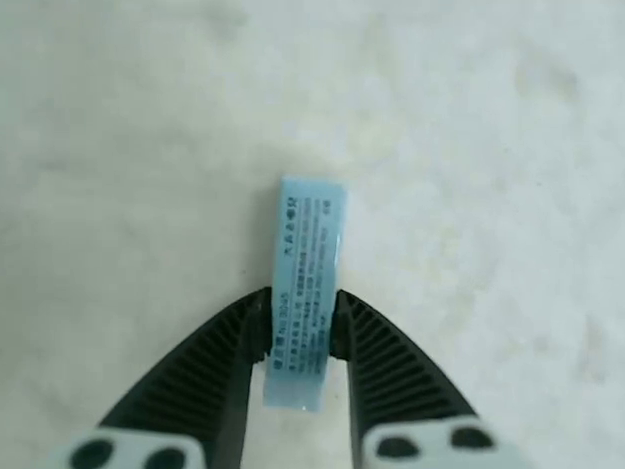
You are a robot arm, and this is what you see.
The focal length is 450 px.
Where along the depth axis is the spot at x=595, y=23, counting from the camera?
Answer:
4.8 in
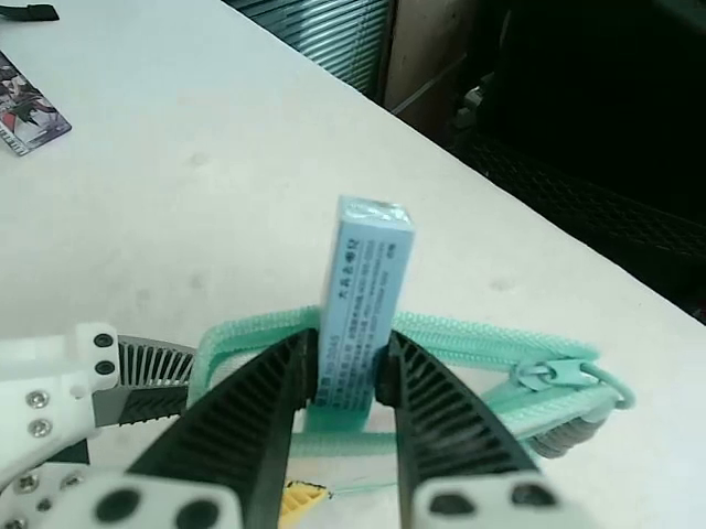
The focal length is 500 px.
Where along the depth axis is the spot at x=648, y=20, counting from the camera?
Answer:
18.6 in
